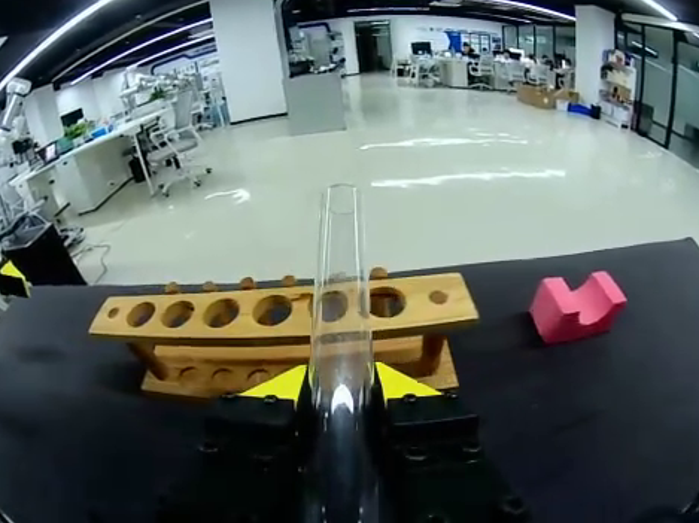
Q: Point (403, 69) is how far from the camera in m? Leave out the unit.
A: 5.62
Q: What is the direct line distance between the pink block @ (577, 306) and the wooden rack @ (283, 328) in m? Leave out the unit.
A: 0.21
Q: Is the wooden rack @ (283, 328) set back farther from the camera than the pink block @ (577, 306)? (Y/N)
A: N.
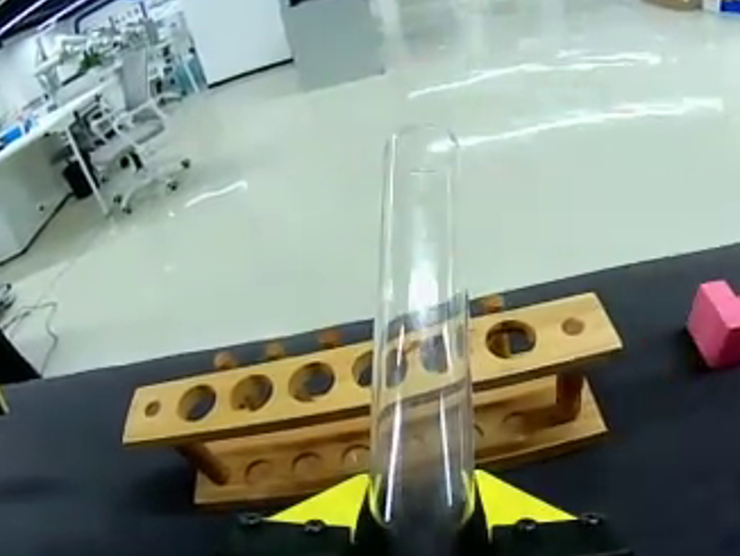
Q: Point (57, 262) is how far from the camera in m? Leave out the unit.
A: 2.49
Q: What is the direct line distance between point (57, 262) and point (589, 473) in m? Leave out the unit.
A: 3.06
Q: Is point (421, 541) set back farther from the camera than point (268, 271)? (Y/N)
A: N.
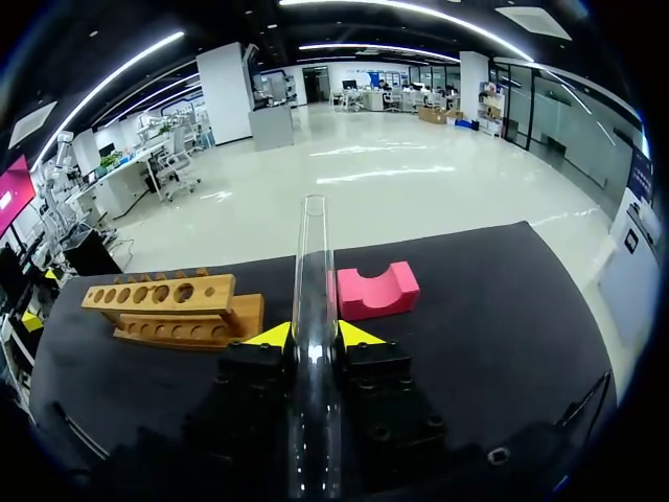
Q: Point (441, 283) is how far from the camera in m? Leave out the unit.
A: 0.24
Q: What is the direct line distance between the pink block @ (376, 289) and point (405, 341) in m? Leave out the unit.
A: 0.06
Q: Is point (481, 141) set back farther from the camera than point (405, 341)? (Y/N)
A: Y.
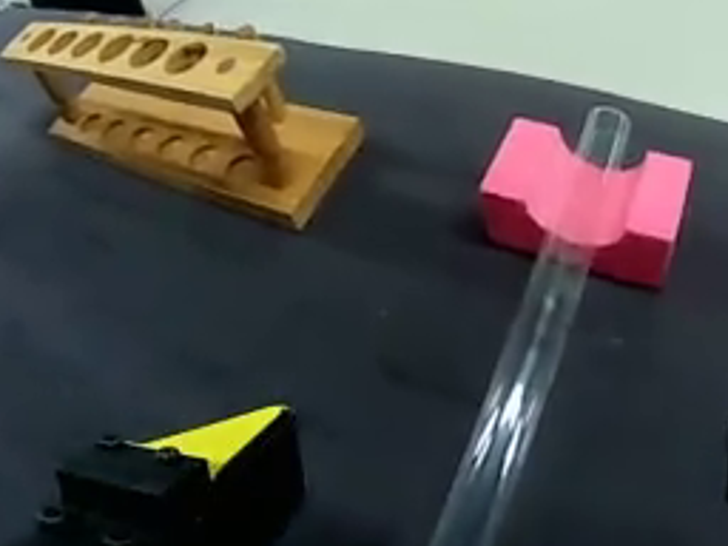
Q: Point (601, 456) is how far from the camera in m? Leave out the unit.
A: 0.20
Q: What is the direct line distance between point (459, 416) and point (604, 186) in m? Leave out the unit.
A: 0.11
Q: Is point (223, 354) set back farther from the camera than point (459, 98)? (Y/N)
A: N.
